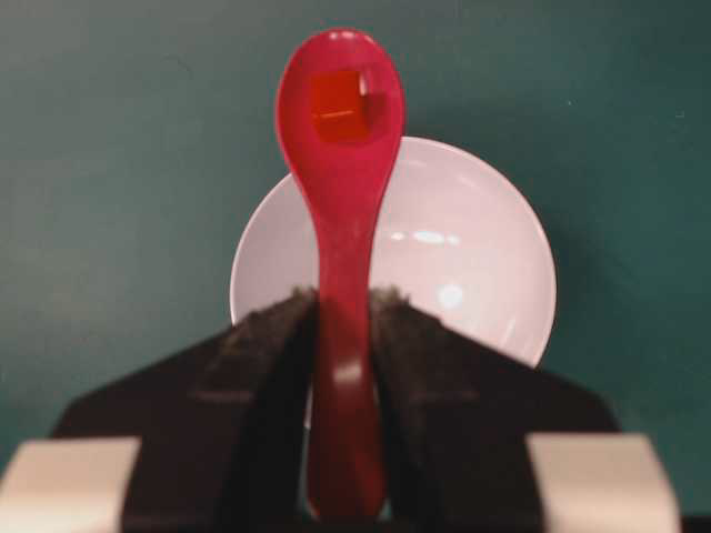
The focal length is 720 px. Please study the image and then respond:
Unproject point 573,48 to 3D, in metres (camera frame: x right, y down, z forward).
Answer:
(0.136, -0.140, 0.441)

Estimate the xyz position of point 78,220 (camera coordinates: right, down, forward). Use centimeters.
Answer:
(-16.9, -3.5, 44.6)

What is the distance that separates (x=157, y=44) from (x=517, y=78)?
0.236 m

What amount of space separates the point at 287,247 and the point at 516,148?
0.502ft

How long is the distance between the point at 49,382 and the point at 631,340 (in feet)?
1.064

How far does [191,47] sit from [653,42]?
29.1cm

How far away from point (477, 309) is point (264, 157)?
6.41 inches

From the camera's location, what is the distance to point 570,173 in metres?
0.417

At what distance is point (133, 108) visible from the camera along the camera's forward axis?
0.467 m

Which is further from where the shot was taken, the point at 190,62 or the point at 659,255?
the point at 190,62

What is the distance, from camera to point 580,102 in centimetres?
42.9

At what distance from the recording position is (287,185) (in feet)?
1.185

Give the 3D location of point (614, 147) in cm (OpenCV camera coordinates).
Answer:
(15.3, -7.5, 41.9)

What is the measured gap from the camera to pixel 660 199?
15.94 inches

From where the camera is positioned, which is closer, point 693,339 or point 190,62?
point 693,339

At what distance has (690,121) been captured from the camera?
1.365 ft

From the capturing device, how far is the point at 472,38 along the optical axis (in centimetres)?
45.2

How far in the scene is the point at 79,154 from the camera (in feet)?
1.514

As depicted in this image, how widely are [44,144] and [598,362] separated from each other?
364 millimetres

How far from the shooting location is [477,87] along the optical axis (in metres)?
0.441
